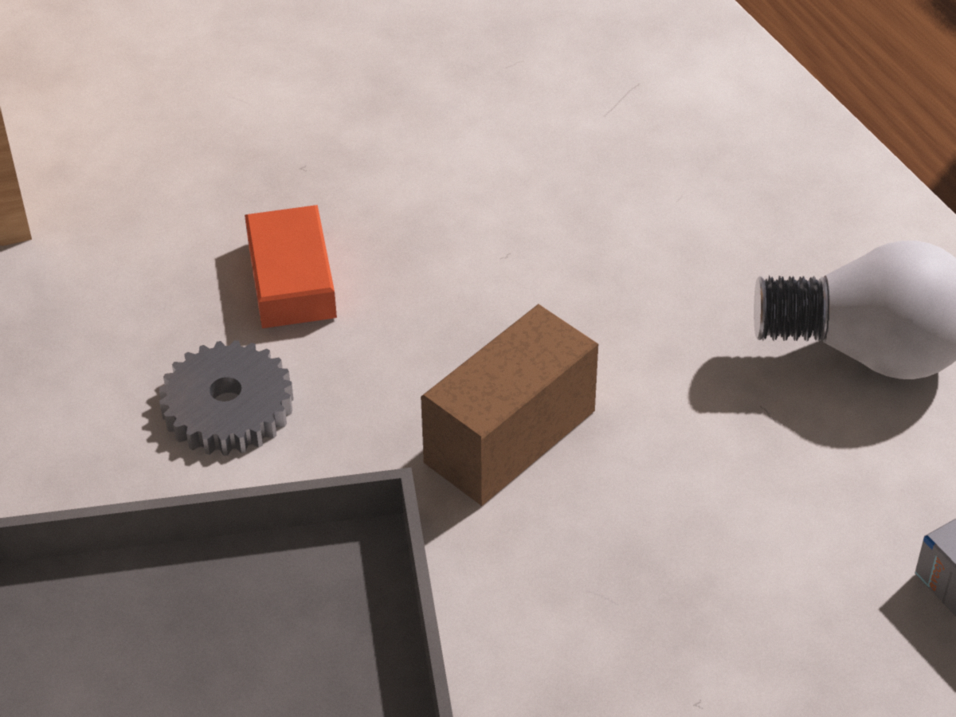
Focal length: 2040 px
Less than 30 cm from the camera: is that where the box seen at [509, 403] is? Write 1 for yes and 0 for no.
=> 0
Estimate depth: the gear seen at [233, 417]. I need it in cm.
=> 77.6 cm.
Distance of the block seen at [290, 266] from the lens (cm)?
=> 81.8 cm.
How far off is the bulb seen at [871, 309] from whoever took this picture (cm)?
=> 76.7 cm.
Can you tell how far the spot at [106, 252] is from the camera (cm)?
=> 84.9 cm.
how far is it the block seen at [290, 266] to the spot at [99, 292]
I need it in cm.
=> 8.2 cm.
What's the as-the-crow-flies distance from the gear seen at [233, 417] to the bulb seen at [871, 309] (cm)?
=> 24.5 cm.
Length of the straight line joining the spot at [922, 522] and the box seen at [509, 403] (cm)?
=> 16.0 cm.
